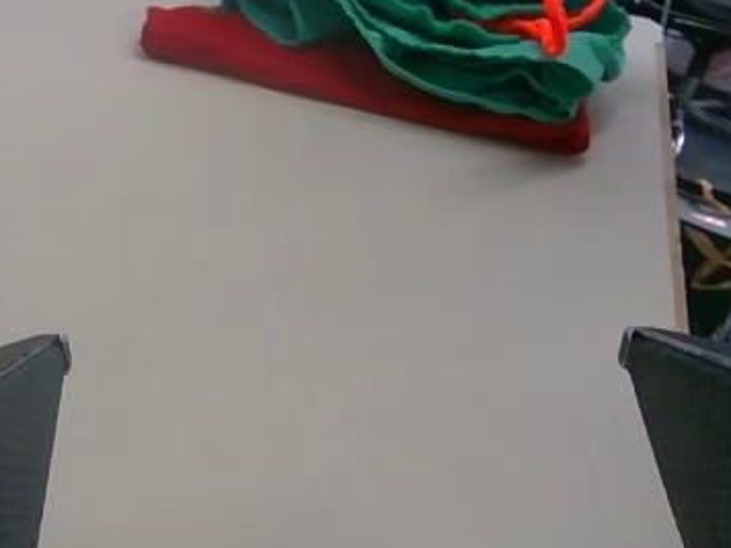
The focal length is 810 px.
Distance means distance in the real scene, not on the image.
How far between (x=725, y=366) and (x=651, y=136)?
427mm

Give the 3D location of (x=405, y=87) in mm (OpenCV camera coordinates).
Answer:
(19, -97, 427)

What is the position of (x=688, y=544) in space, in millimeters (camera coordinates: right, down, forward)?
(35, 30, 93)

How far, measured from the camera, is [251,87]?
0.41m

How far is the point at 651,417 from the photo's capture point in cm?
10.2

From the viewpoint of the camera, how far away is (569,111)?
0.40 m

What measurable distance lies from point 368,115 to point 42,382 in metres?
0.34

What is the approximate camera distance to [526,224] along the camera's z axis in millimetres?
358

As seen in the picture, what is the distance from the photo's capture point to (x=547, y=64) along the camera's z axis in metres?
0.39

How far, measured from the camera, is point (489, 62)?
39.9 cm

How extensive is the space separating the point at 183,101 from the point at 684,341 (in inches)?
12.63

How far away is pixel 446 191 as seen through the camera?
0.37 m

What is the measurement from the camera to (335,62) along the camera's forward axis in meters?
0.43

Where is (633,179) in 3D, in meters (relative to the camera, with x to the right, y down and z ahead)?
(0.133, -0.047, 0.428)

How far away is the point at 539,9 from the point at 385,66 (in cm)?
8.3

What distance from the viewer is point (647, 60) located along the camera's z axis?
1.996 feet

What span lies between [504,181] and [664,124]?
0.554 feet
